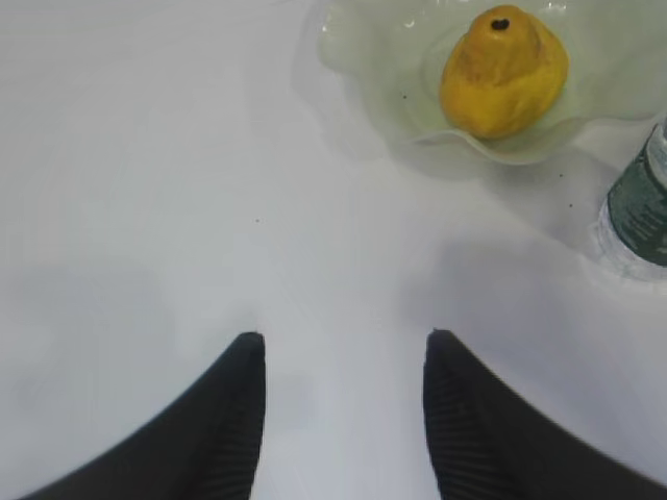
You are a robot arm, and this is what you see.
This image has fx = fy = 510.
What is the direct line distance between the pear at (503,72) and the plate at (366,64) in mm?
99
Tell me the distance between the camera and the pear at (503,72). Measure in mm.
280
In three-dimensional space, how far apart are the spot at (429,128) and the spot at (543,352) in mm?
158
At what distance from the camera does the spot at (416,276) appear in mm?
303
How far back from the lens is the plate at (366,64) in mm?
344
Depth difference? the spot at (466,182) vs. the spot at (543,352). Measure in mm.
51
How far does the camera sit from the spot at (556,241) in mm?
301
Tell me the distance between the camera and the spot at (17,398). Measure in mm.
309
